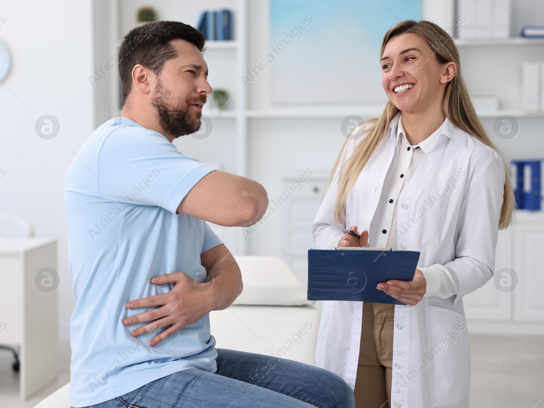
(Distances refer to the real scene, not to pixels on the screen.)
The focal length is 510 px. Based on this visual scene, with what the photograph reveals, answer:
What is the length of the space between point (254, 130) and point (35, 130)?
58.9 inches

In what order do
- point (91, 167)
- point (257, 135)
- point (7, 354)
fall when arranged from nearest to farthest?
point (91, 167) → point (7, 354) → point (257, 135)

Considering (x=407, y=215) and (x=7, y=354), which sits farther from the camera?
(x=7, y=354)

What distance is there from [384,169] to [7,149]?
2.97 m

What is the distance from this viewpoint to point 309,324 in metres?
2.06

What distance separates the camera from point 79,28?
3365 millimetres

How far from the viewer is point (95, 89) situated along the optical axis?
3.42 metres

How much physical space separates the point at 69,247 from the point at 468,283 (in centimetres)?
94

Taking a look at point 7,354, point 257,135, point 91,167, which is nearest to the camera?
point 91,167

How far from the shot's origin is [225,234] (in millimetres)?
3503

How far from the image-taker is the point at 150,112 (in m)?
1.09

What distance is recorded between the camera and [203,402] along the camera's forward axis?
3.02 ft

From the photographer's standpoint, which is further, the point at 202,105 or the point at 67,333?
the point at 67,333

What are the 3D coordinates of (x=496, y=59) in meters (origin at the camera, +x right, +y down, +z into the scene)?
(1.53, -0.99, 3.42)

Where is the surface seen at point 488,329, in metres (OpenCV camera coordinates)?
(1.45, 0.84, 3.37)

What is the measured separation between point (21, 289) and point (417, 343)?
6.21 feet

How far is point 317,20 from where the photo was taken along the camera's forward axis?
3.50 meters

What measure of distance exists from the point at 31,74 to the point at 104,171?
2.88 meters

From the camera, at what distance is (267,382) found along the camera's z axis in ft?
3.80

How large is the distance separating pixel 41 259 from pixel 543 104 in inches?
122

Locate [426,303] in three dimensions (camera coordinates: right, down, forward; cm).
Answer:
(40, 25, 129)

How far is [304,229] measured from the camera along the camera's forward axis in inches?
140

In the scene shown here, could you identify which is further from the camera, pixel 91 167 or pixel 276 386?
pixel 276 386
